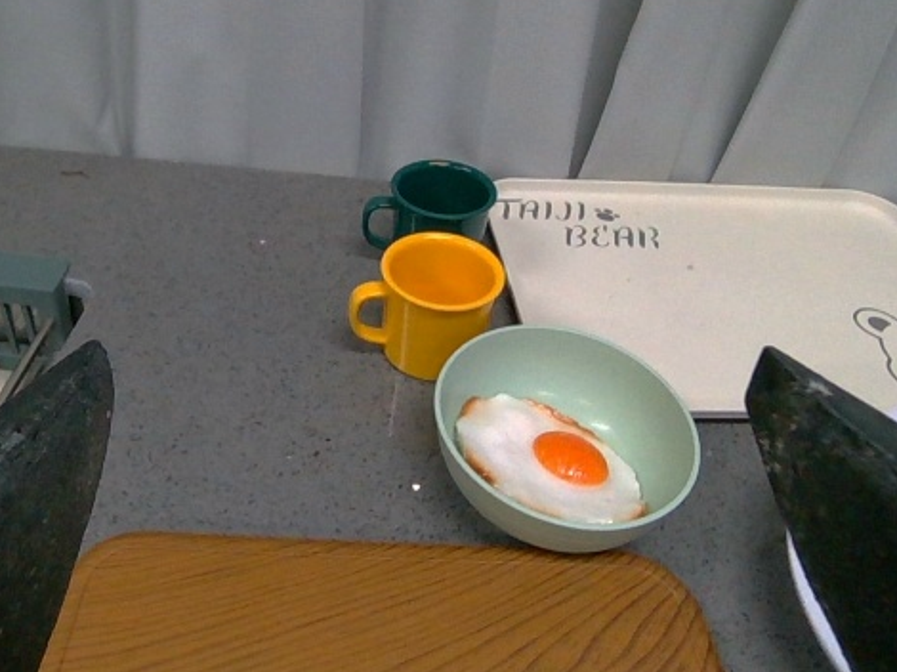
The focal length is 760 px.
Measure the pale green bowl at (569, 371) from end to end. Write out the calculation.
Real size ≈ 13.4 cm
Edge pixels: (468, 343), (651, 527)
Apparent size = sqrt((651 - 468)^2 + (527 - 343)^2) = 260 px
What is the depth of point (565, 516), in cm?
37.2
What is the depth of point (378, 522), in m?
0.394
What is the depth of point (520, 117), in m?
0.647
